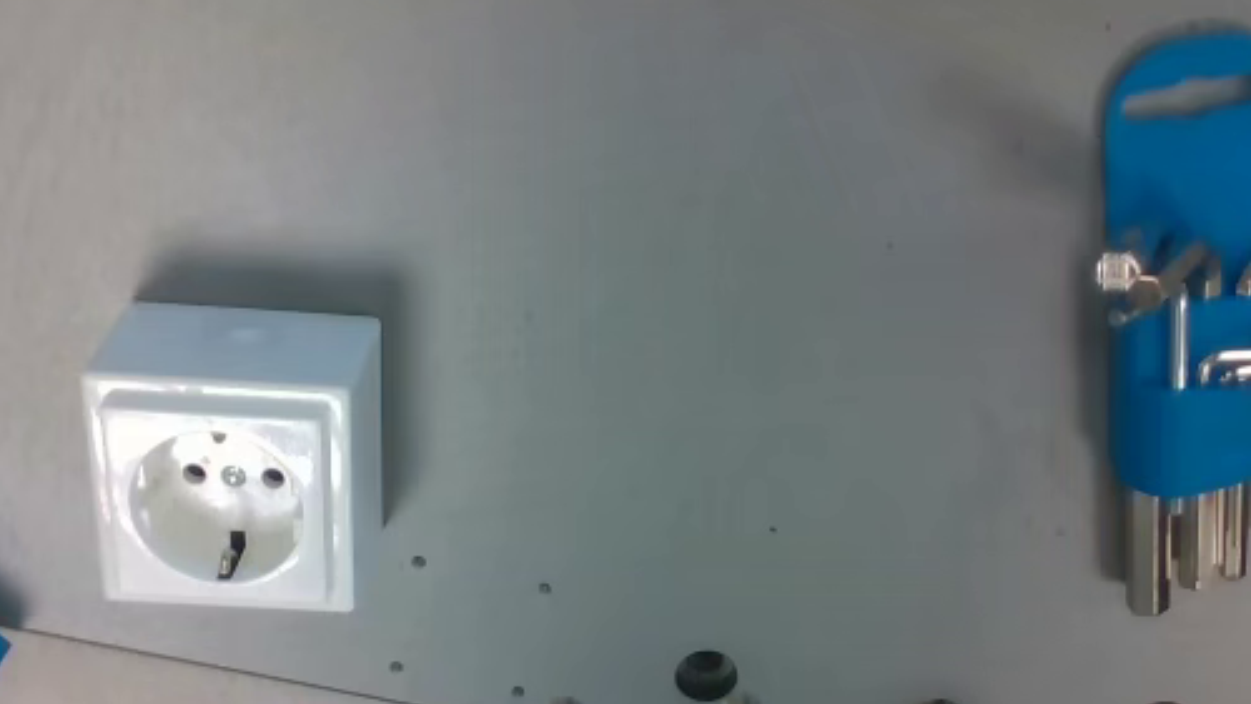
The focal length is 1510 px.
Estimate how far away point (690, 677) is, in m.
0.438
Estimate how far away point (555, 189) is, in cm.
37.2
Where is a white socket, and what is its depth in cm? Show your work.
Pixel: (231, 419)
Opposite edges: (224, 602), (238, 310)
Apparent span = √((238 - 224)² + (602 - 310)²) = 292 px
Real span ≈ 7.3 cm
Distance = focal length × real span / apparent span = 1510 × 7.3 / 292 = 37.8 cm
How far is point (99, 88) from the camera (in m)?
0.361
